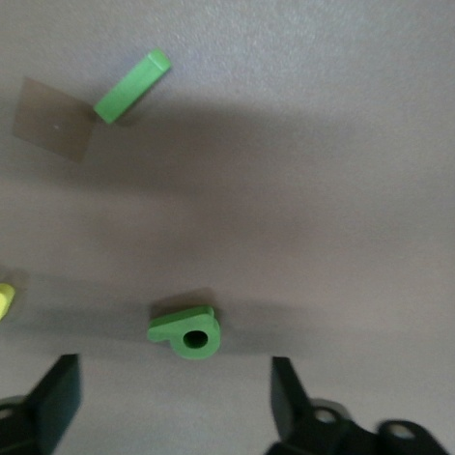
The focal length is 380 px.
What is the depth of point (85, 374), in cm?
19.4
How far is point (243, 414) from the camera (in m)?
0.203
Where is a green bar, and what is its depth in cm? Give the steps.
Position in the image: (155, 65)
Endpoints: (101, 116), (165, 55)
Size in pixels = √((165 − 101)² + (116 − 55)²) = 88 px
Real size ≈ 3.3 cm
Depth = focal length × real size ÷ size in pixels = 380 × 3.3 ÷ 88 = 14.2 cm
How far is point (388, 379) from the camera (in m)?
0.193
